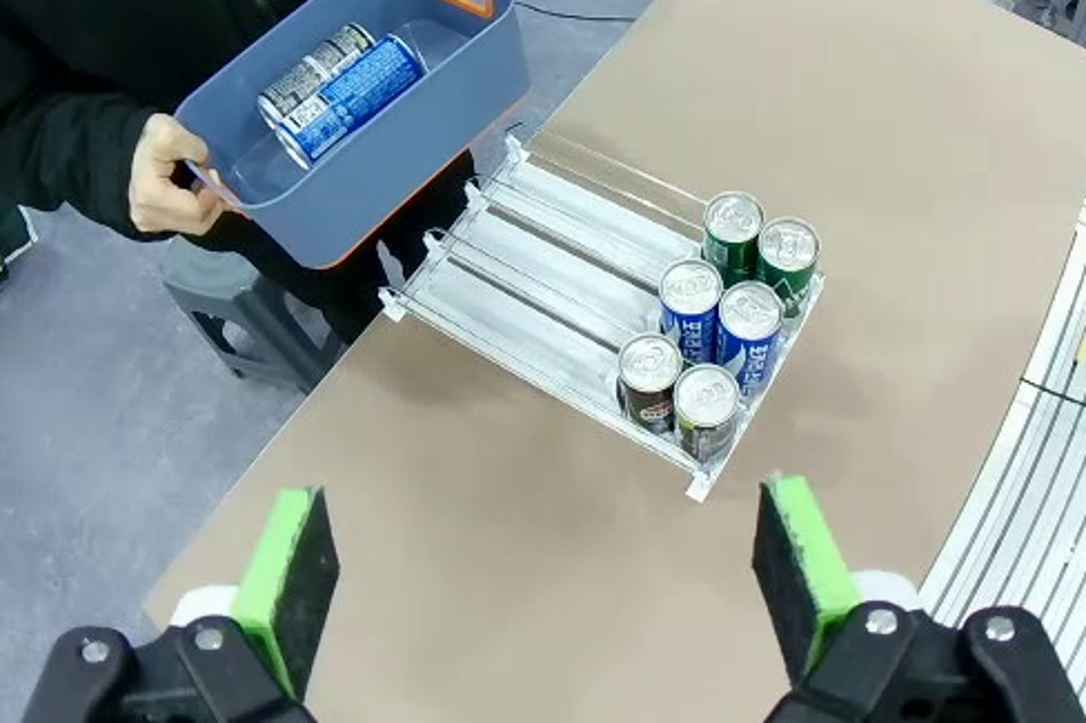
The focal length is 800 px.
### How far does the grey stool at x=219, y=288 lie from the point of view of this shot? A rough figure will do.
147 cm

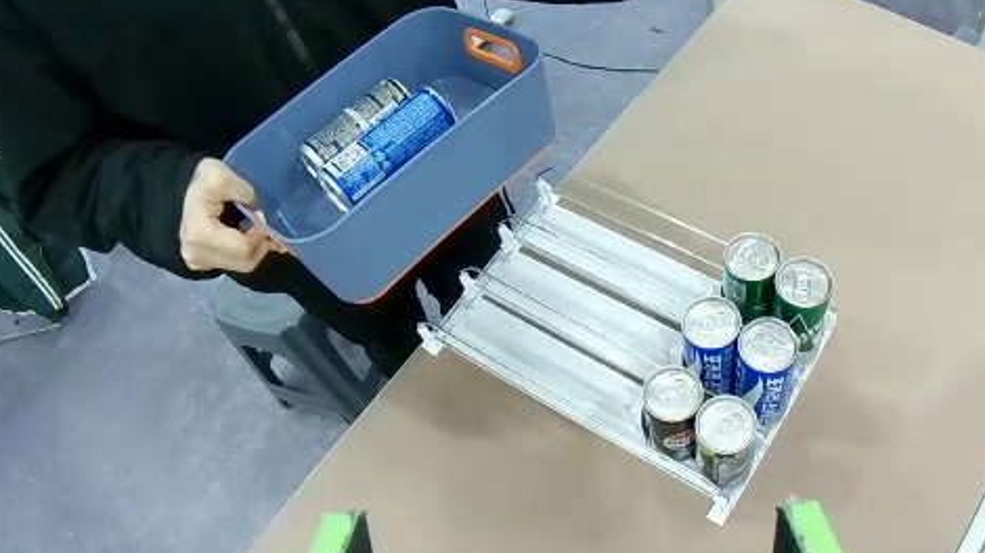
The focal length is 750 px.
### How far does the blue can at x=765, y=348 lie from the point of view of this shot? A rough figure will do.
62 cm

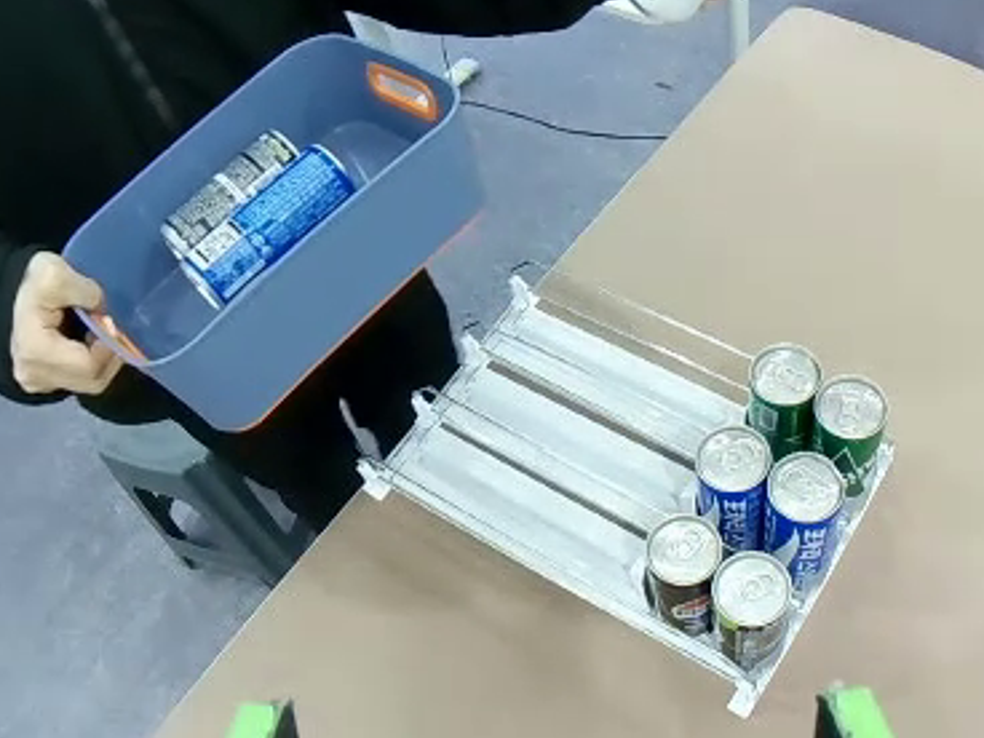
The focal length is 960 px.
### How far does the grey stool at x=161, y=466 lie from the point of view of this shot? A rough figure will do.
146 cm

